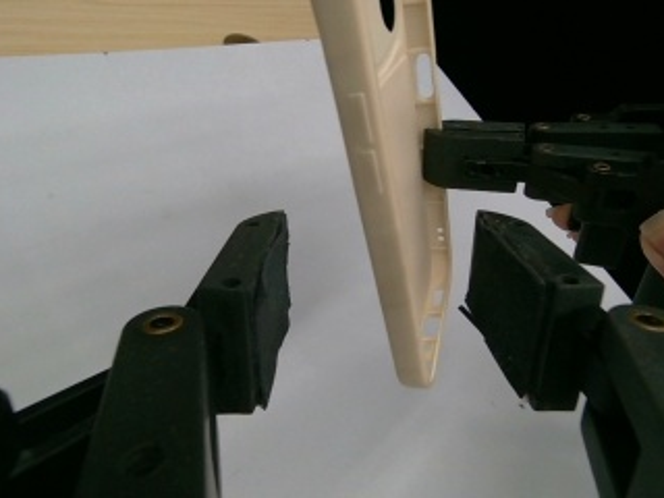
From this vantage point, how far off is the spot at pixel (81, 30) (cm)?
36.3 centimeters.
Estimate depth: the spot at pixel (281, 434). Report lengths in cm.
26.0 centimeters.
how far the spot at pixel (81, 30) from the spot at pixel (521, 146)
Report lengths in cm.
36.0 centimeters.
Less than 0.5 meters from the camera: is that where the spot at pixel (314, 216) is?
Yes.
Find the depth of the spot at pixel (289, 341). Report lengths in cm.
29.0 centimeters.
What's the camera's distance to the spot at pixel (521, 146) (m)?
0.169 meters.
